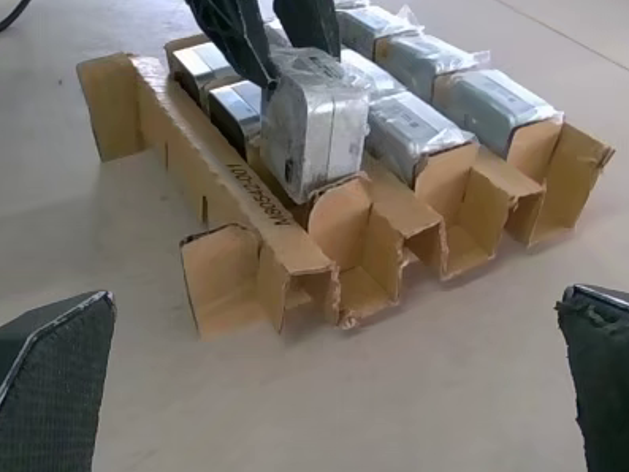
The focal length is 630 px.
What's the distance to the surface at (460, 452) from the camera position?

roughly 0.190 m

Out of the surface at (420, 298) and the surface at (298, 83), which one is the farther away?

the surface at (420, 298)

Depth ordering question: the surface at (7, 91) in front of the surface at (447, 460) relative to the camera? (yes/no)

no

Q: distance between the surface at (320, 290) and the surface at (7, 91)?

roughly 0.250 m

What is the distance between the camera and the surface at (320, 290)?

roughly 0.216 m

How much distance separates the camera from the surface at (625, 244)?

roughly 0.267 m

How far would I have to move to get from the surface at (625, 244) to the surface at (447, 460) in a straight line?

roughly 0.135 m

